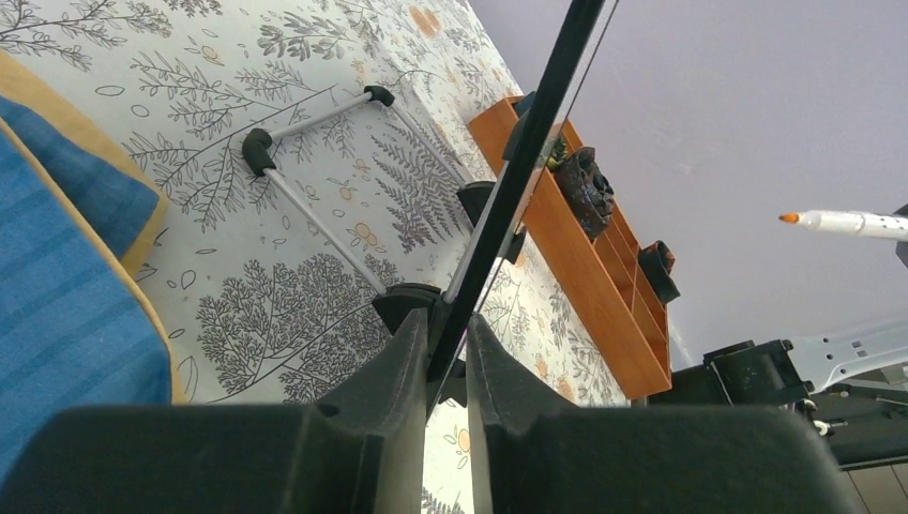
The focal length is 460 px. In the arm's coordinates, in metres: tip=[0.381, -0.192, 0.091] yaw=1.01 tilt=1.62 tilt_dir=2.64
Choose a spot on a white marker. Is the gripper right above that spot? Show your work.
White marker: pixel (856, 224)
Spot straight below the gripper: (293, 403)
Error right in the image ≈ 0.107 m
Error up in the image ≈ 0.047 m
Image right, in the arm's axes = (cos(yaw), sin(yaw)) = (cos(1.01), sin(1.01)) = (0.532, 0.847)
Image up, in the arm's axes = (-sin(yaw), cos(yaw)) = (-0.847, 0.532)
Move = error right × image right + error up × image up = 0.107 × (0.532, 0.847) + 0.047 × (-0.847, 0.532) = (0.017, 0.116) m
Target = tip + move = (0.381, -0.192) + (0.017, 0.116) = (0.398, -0.076) m
Distance to move = √(0.017² + 0.116²) = 0.117 m
Lined up (within 0.02 m)? 0.117 ≥ 0.02, so no
